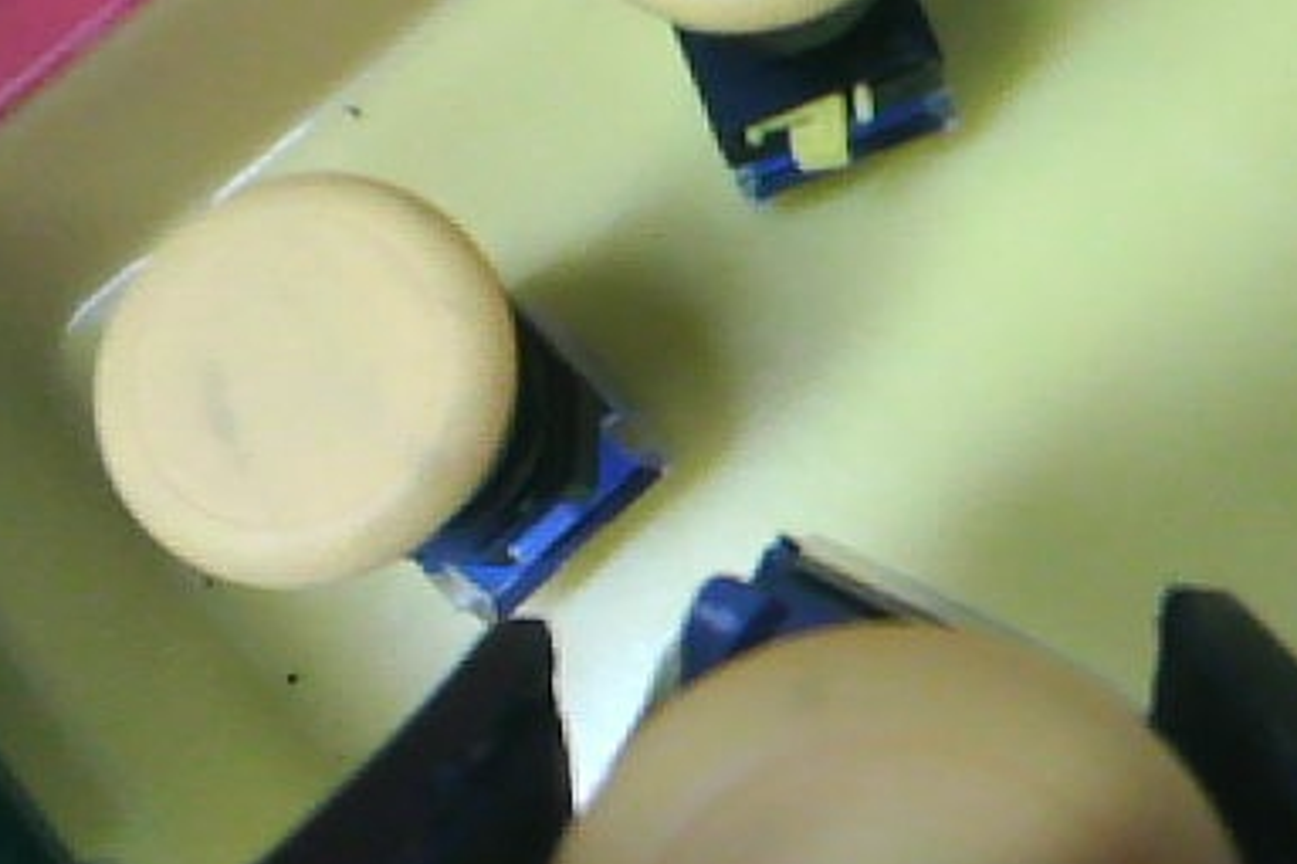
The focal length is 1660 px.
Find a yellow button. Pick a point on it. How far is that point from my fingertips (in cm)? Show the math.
Where the fingertips would meet: pixel (889, 740), depth: about 11.7 cm
Yellow button: pixel (309, 347), depth: about 15.3 cm
Forward = object depth - fingertip depth = 15.3 - 11.7 = 3.6 cm
Right of the fingertips: about -5.2 cm
Down from the fingertips: about -2.6 cm
Total distance = sqrt(forward^2 + right^2 + down^2) = sqrt(3.6^2 + (-5.2)^2 + (-2.6)^2) = 6.8 cm
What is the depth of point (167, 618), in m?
0.217
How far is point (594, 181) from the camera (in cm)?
23.5
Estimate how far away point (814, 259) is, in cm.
23.0
